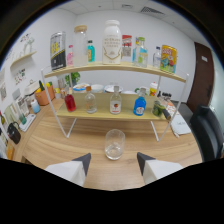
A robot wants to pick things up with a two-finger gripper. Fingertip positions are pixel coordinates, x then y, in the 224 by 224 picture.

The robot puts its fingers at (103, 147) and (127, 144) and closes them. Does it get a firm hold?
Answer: Yes

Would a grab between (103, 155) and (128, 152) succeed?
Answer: No

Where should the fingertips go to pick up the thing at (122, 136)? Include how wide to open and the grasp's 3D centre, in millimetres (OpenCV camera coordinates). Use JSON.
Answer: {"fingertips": [[102, 141], [127, 142]], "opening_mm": 83, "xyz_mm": [10, 98, 279]}

